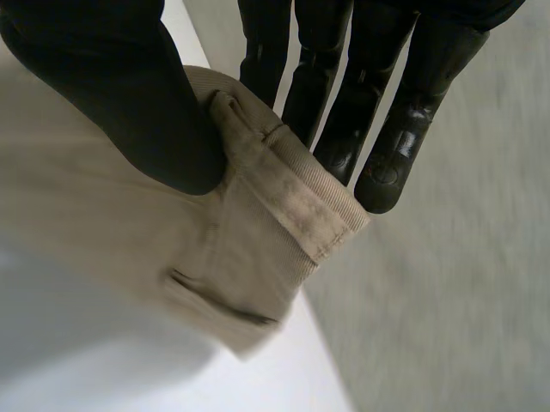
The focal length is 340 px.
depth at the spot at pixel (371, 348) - 539 mm
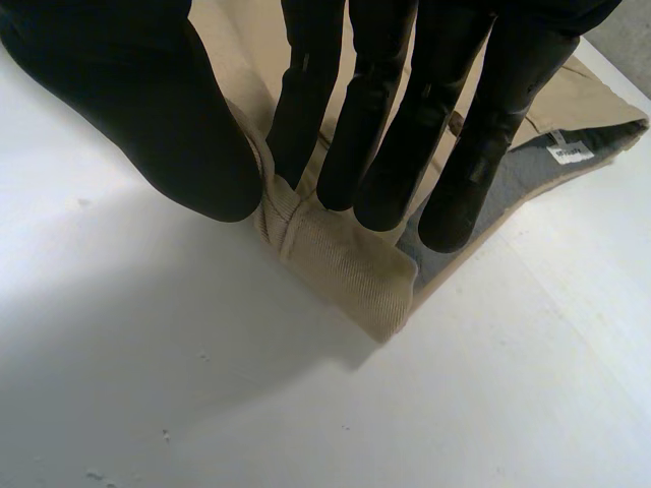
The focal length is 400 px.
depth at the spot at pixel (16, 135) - 163 mm
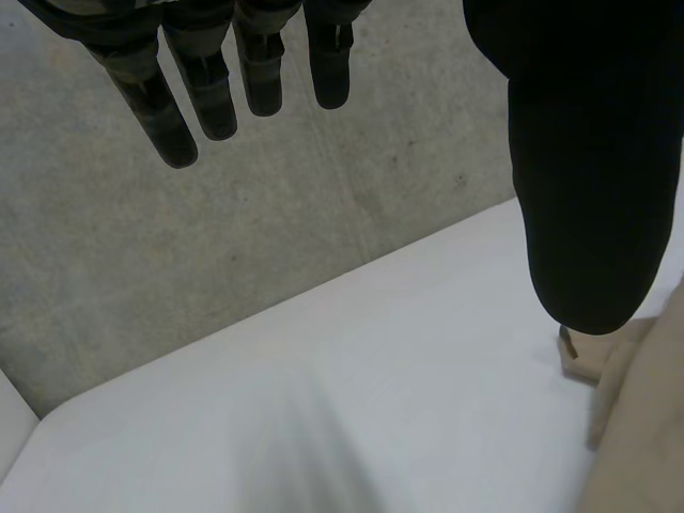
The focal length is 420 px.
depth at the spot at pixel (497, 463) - 342 mm
